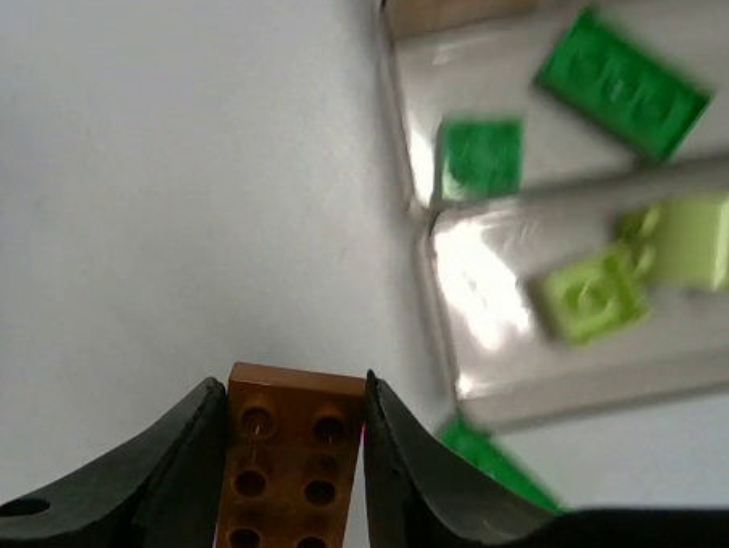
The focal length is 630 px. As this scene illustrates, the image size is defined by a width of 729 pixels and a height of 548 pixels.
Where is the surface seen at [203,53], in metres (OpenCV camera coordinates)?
(-0.069, -0.094, 0.273)

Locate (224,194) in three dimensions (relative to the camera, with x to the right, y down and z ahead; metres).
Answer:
(-0.061, -0.034, 0.273)

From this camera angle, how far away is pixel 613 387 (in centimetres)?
27.3

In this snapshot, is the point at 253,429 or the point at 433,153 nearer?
the point at 253,429

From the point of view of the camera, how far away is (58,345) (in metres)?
0.273

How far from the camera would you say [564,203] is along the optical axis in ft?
0.894

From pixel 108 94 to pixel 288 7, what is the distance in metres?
0.086

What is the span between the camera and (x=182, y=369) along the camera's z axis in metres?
0.273

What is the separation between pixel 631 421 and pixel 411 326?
0.103 metres

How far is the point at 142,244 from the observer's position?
273mm

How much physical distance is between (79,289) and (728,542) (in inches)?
11.06

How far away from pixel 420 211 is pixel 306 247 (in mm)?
51

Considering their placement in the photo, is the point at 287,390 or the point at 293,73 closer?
the point at 287,390

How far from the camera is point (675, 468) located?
27.4 centimetres

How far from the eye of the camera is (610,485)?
27.3 cm

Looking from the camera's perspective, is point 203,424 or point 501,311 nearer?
point 203,424

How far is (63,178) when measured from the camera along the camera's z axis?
27.3 cm

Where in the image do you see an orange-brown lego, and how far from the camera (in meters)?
[288,508], 0.142 meters
